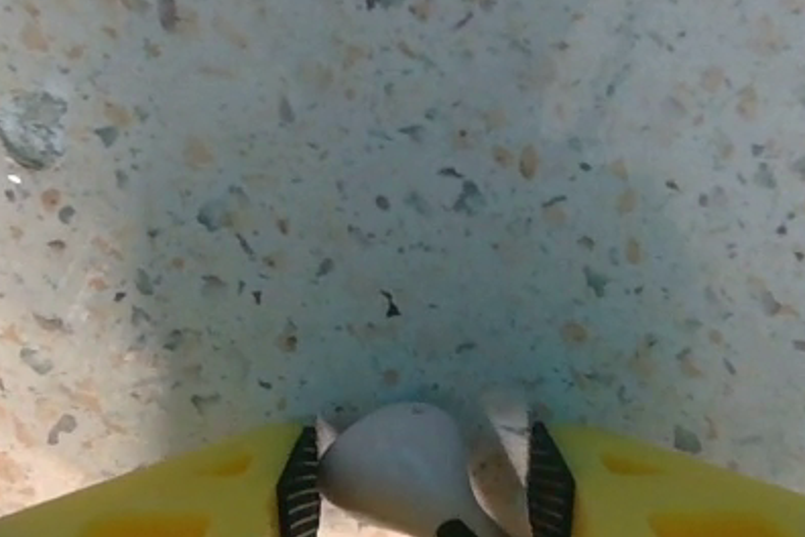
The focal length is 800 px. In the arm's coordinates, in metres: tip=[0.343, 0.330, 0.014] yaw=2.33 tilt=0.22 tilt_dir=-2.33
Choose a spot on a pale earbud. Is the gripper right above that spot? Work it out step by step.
Pale earbud: pixel (397, 468)
Where the gripper would land: (423, 462)
Error right in the image ≈ -0.003 m
Error up in the image ≈ 0.004 m
Image right, in the arm's axes = (cos(yaw), sin(yaw)) = (cos(2.33), sin(2.33)) = (-0.688, 0.725)
Image up, in the arm's axes = (-sin(yaw), cos(yaw)) = (-0.725, -0.688)
Move = error right × image right + error up × image up = -0.003 × (-0.688, 0.725) + 0.004 × (-0.725, -0.688) = (-0.001, -0.005) m
New position = tip + move = (0.343, 0.330) + (-0.001, -0.005) = (0.342, 0.325) m
Length of the move = √((-0.001)² + (-0.005)²) = 0.005 m
Lined up (within 0.02 m)? 0.005 < 0.02, so yes
